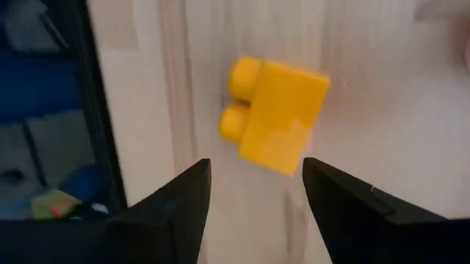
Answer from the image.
### Gripper needs to face the brick located at (277, 116). What's the shift across and up/down?
0.016 m right / 0.015 m up

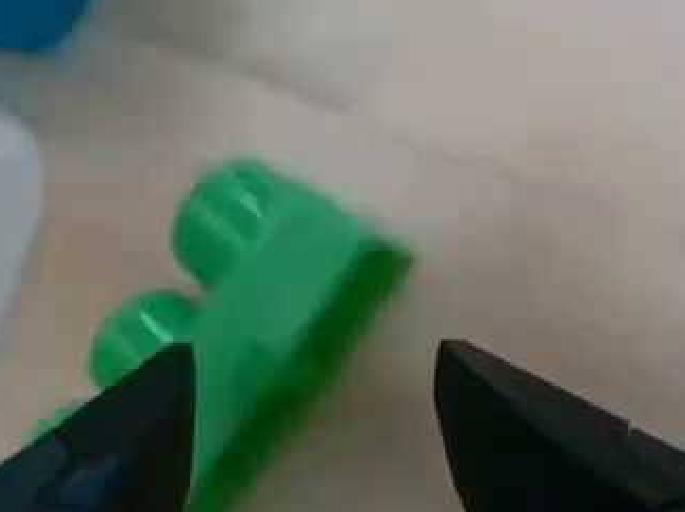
### Gripper needs to face the green studded block. What's the shift across and up/down?
0.011 m left / 0.001 m up

